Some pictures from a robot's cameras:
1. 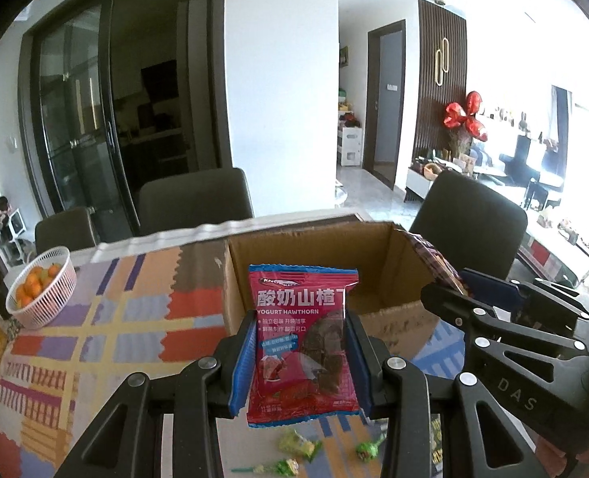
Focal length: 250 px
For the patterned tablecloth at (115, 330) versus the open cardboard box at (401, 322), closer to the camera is the open cardboard box.
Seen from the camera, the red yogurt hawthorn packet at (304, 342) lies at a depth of ten centimetres.
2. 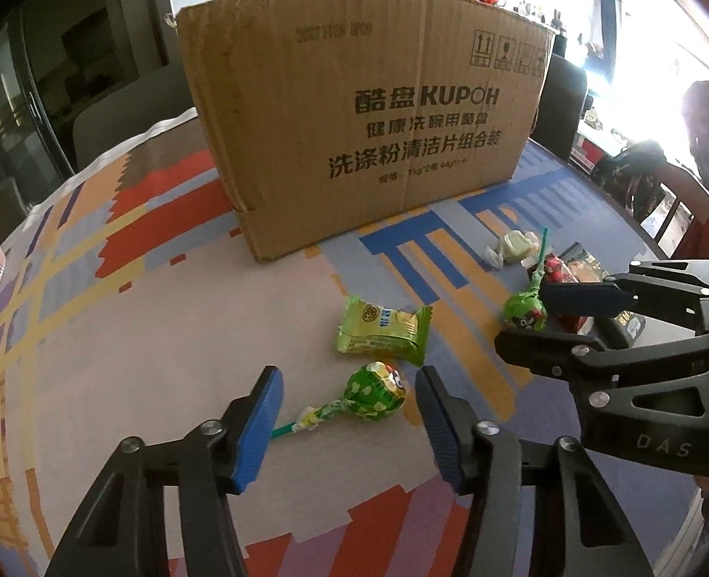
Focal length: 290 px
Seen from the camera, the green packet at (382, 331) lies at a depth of thirteen centimetres.
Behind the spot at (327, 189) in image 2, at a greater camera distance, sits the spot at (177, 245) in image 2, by four centimetres.
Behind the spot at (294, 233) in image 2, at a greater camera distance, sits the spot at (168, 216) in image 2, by five centimetres.
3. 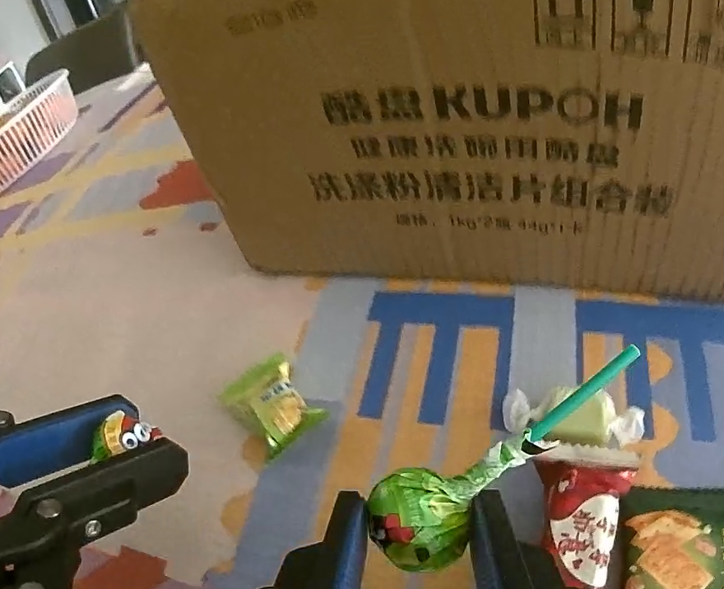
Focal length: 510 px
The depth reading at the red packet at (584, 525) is twelve centimetres.
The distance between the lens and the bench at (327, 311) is twenty-three centimetres.
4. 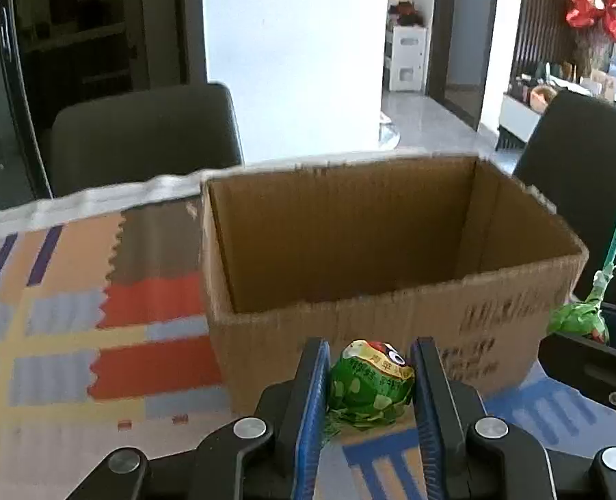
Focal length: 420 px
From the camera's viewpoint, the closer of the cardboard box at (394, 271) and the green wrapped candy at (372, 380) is the green wrapped candy.
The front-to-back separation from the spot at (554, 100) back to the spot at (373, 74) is sixty-six centimetres.
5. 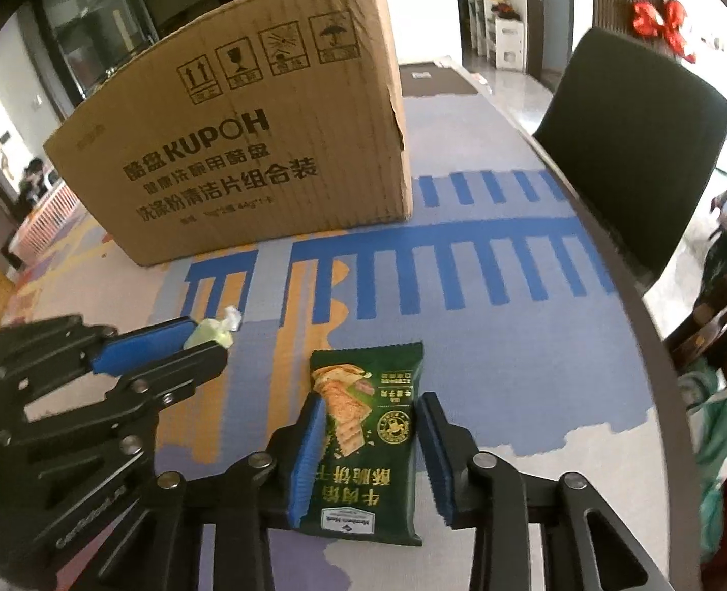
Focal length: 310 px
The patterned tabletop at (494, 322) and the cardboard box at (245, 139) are sixteen centimetres apart.
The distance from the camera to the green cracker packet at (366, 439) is eleven centimetres.
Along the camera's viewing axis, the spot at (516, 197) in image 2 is twenty-two centimetres out.
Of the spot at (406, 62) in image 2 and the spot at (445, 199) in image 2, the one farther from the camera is the spot at (445, 199) in image 2.
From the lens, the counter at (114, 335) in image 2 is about fifteen centimetres away.
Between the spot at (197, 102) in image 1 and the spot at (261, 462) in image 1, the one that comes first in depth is the spot at (261, 462) in image 1.
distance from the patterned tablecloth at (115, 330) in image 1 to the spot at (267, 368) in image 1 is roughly forty-two centimetres
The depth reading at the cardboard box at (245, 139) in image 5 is fourteen centimetres.
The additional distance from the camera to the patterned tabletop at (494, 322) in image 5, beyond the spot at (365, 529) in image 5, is five centimetres.
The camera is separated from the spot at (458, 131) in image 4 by two hundred seventy-five centimetres.
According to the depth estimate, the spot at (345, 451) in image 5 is eleven centimetres from the camera.
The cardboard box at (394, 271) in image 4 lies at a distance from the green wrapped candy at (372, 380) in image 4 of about thirty centimetres.
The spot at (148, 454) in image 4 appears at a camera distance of twenty-nine centimetres.
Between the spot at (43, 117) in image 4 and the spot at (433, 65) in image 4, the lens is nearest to the spot at (43, 117) in image 4.
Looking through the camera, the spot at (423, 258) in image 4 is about thirty-nine centimetres away.
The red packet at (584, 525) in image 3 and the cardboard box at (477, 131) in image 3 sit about thirteen centimetres from each other.
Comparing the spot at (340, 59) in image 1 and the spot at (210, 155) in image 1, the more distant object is the spot at (340, 59) in image 1.
